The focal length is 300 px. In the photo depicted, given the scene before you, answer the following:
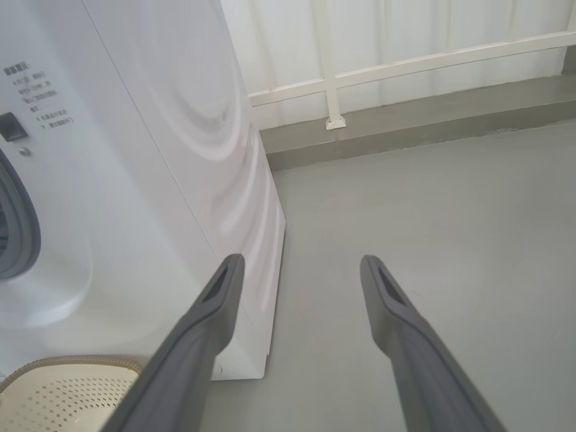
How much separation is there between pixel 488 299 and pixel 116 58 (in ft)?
2.106

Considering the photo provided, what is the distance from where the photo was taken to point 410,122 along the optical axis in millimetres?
1066

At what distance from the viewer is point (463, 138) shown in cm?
103.4

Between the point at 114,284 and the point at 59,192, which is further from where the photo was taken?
the point at 114,284

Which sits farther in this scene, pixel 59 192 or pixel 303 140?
pixel 303 140

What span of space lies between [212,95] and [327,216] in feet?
1.631

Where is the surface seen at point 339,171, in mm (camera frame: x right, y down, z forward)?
(188, -160, 1078)

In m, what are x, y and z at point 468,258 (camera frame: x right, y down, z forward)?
(0.383, 0.089, 0.607)

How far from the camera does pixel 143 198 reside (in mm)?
271

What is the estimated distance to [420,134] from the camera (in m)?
1.039

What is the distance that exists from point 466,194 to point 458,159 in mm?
210

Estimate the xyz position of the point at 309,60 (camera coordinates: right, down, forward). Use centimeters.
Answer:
(8.0, -54.5, 108.3)

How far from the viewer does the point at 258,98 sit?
1.145m

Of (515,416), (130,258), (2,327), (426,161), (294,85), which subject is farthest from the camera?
(294,85)

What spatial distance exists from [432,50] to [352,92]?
29.9 cm

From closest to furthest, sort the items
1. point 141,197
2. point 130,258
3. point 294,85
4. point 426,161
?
point 141,197 < point 130,258 < point 426,161 < point 294,85

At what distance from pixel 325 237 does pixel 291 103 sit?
674mm

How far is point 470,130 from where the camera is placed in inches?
39.90

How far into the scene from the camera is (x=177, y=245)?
30.8 cm

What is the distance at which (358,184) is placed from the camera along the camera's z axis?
3.171ft

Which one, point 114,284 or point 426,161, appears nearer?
point 114,284

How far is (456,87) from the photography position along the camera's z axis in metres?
1.161

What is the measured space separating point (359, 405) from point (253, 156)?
496 mm
